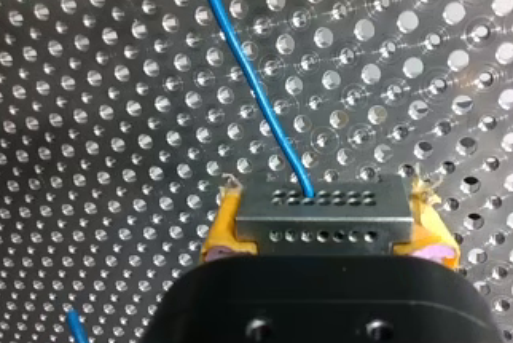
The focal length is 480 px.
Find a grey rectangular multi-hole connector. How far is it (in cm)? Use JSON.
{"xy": [354, 220], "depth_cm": 11.2}
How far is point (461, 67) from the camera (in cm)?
21.5
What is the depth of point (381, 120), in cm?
23.5
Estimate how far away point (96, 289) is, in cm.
34.7
